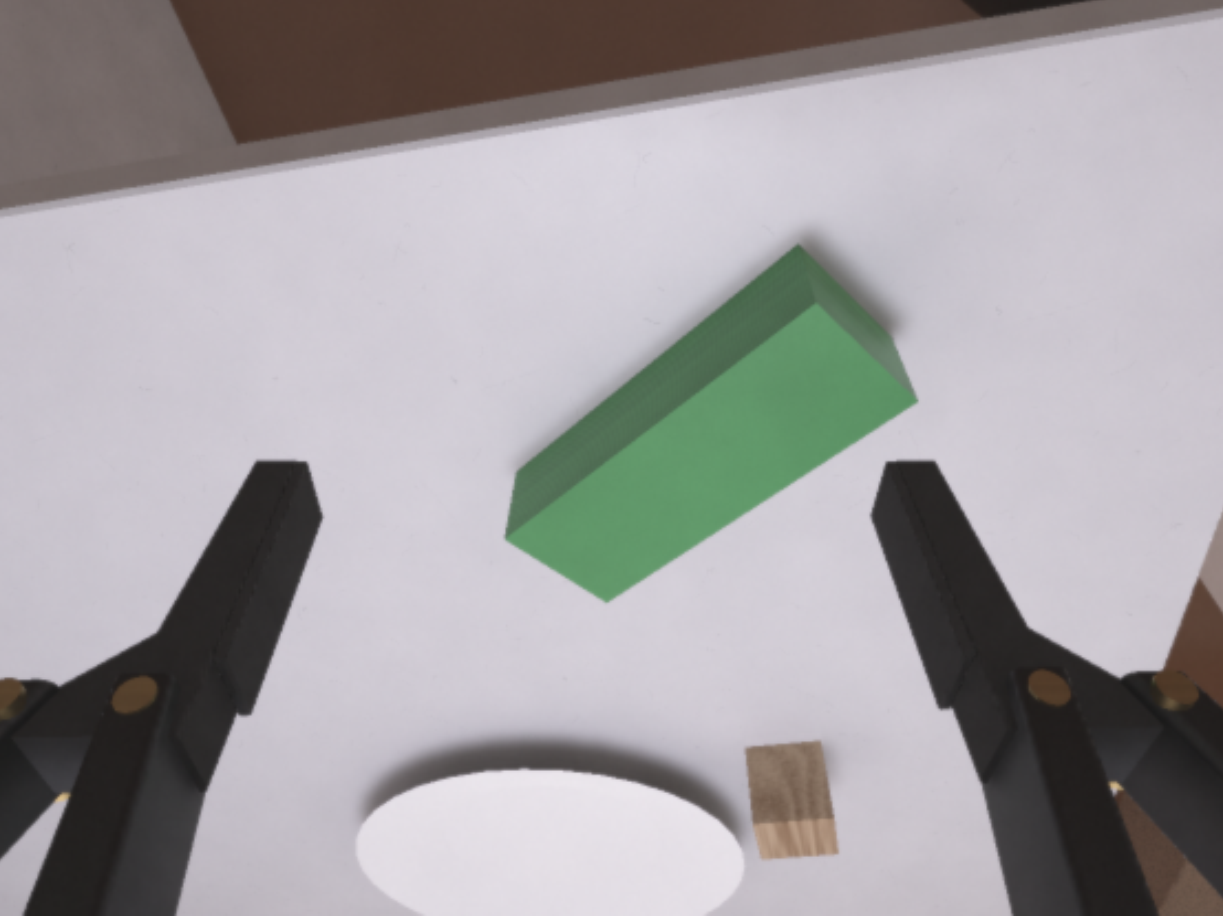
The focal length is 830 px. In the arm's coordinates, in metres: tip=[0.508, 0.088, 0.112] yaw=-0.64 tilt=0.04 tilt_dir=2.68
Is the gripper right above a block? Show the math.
Block: pixel (709, 429)
Where the gripper would land: (620, 140)
Gap right in the picture ≈ 0.031 m
Gap up in the picture ≈ -0.084 m
Picture right, in the arm's axes = (cos(yaw), sin(yaw)) = (cos(-0.64), sin(-0.64)) = (0.802, -0.597)
Picture up, in the arm's axes = (-sin(yaw), cos(yaw)) = (0.597, 0.802)
Move = gap right × picture right + gap up × picture up = 0.031 × (0.802, -0.597) + (-0.084) × (0.597, 0.802) = (-0.025, -0.086) m
New position = tip + move = (0.508, 0.088) + (-0.025, -0.086) = (0.483, 0.002) m
Distance to move = √((-0.025)² + (-0.086)²) = 0.090 m
Lined up (within 0.02 m)? 0.090 ≥ 0.02, so no
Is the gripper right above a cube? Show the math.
Cube: pixel (791, 800)
Where the gripper would land: (620, 140)
Gap right in the picture ≈ 0.096 m
Gap up in the picture ≈ -0.344 m
Picture right, in the arm's axes = (cos(yaw), sin(yaw)) = (cos(-0.64), sin(-0.64)) = (0.802, -0.597)
Picture up, in the arm's axes = (-sin(yaw), cos(yaw)) = (0.597, 0.802)
Move = gap right × picture right + gap up × picture up = 0.096 × (0.802, -0.597) + (-0.344) × (0.597, 0.802) = (-0.128, -0.333) m
New position = tip + move = (0.508, 0.088) + (-0.128, -0.333) = (0.380, -0.245) m
Distance to move = √((-0.128)² + (-0.333)²) = 0.357 m
Lined up (within 0.02 m)? 0.357 ≥ 0.02, so no
